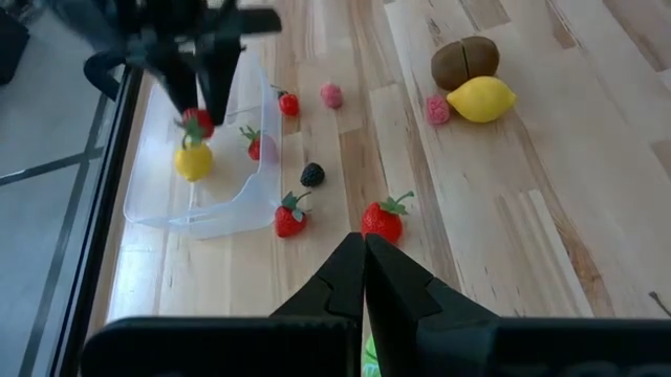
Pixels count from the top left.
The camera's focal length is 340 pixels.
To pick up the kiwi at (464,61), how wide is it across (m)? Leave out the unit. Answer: 0.039
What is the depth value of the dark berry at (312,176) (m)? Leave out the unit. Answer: 0.350
